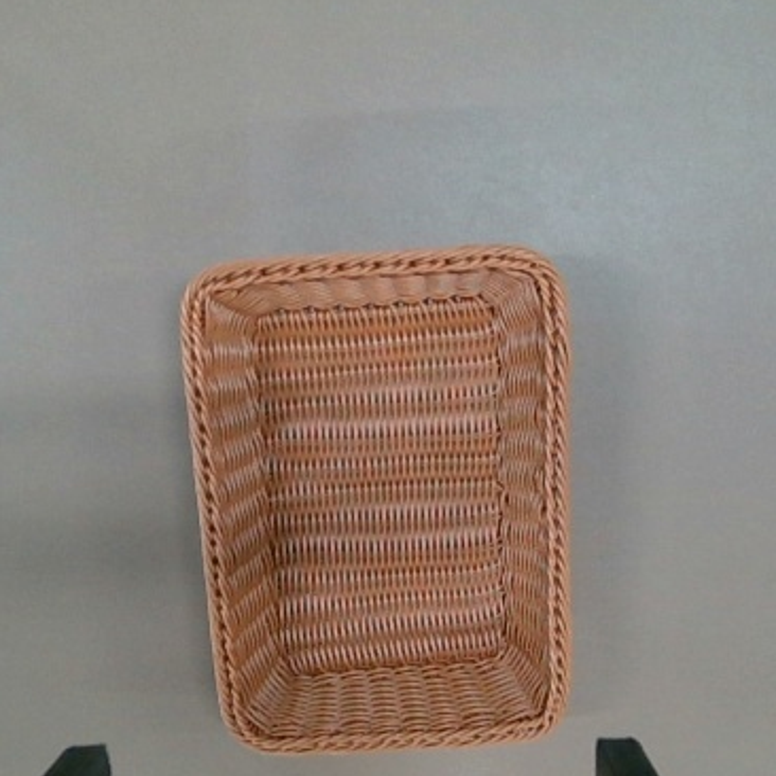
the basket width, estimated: 243 mm.
